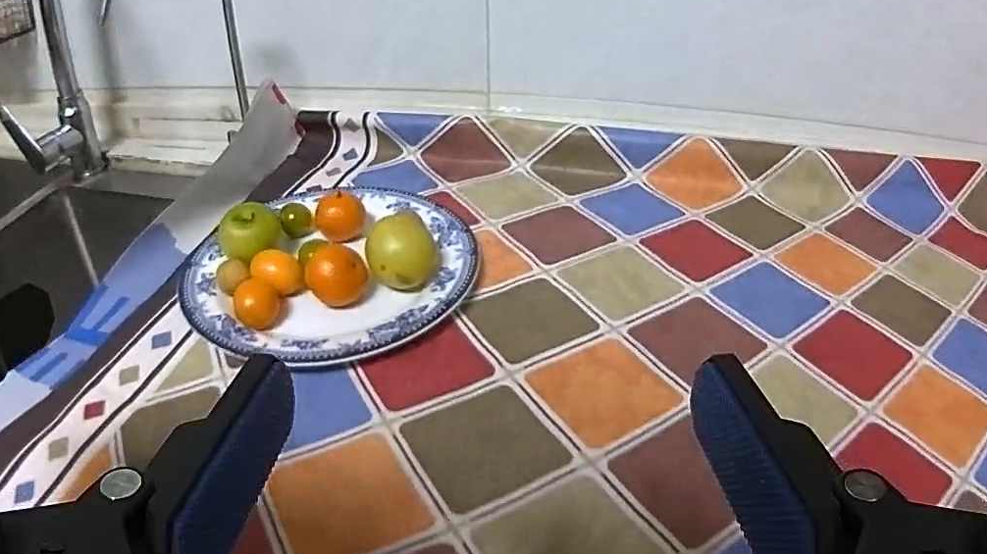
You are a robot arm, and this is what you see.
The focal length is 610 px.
**Question:** Estimate the width of the orange at [338, 276]: is it below 7 cm? (Y/N)
**Answer:** Y

**Question:** Given that the green apple at [251, 226] won't move, must the tap at [72, 142] go left or right to reach it?
**Answer:** Right

**Question:** would the tap at [72, 142] travel farther from the camera or closer to it on its way to the orange at [338, 276]?
**Answer:** Closer

**Question:** Say whether the green apple at [251, 226] appears up or down from the blue-patterned plate at [312, 332] in the image.
**Answer:** Up

**Question:** What horizontal direction, left or right, takes the orange at [338, 276] to the tap at [72, 142] in this picture?
**Answer:** Left

**Question:** For the orange at [338, 276] to reach the location of the blue-patterned plate at [312, 332], what distances along the camera's left/right, up/down and forward/back are needed? (in cm)
**Answer:** 1.6 cm left, then 3.6 cm down, then 1.2 cm back

**Question:** To be placed on the tap at [72, 142], does the orange at [338, 276] have to go down or up in the frame?
**Answer:** Up

